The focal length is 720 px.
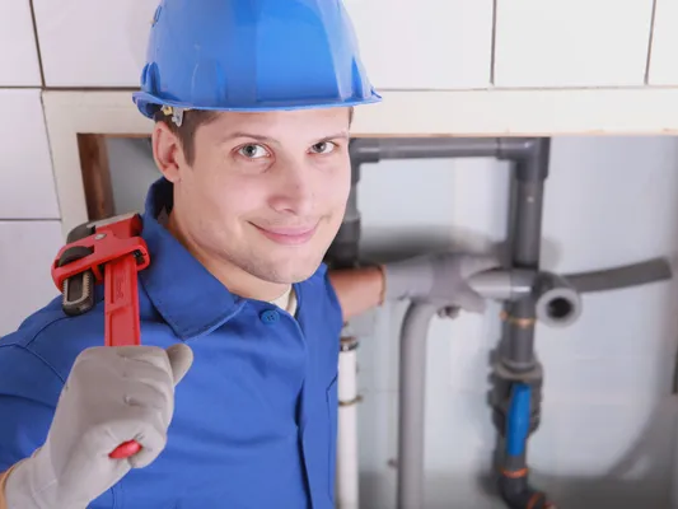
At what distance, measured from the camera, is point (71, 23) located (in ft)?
3.24

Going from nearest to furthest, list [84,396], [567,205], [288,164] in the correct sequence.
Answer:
1. [84,396]
2. [288,164]
3. [567,205]

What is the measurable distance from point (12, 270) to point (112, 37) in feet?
1.33

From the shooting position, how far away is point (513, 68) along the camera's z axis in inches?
39.0

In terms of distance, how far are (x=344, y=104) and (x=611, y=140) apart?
0.75 metres

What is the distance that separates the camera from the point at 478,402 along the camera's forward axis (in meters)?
1.52

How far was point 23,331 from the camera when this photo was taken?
30.4 inches

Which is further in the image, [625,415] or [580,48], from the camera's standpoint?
[625,415]

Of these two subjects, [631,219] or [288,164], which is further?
[631,219]

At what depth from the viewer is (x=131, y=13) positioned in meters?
0.98

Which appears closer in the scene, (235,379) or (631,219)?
(235,379)

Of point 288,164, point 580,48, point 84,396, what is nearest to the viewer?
point 84,396

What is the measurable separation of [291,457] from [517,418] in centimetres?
60

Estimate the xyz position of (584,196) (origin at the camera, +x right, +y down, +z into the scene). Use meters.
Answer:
(0.47, -0.11, 1.36)

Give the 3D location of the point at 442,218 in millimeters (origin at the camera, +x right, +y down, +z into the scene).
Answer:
(199, -70, 1382)

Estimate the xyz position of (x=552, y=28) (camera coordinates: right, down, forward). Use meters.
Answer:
(0.29, -0.31, 0.97)

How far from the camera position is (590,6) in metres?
0.96

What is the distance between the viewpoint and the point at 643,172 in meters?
1.35

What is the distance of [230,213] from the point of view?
2.64 feet

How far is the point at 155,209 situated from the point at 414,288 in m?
0.53

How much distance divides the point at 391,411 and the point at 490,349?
25 centimetres

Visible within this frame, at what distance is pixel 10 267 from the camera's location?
3.69 ft

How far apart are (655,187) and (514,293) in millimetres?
344
